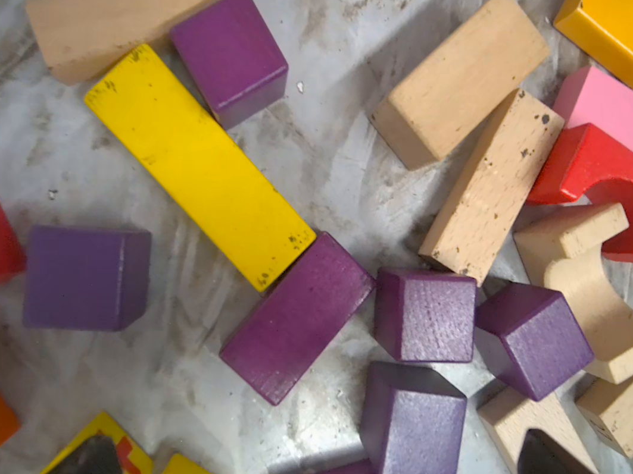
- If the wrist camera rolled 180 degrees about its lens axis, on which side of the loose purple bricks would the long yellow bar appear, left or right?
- right
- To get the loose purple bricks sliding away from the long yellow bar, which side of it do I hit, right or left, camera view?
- left
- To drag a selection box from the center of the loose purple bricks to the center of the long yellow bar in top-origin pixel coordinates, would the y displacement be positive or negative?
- negative
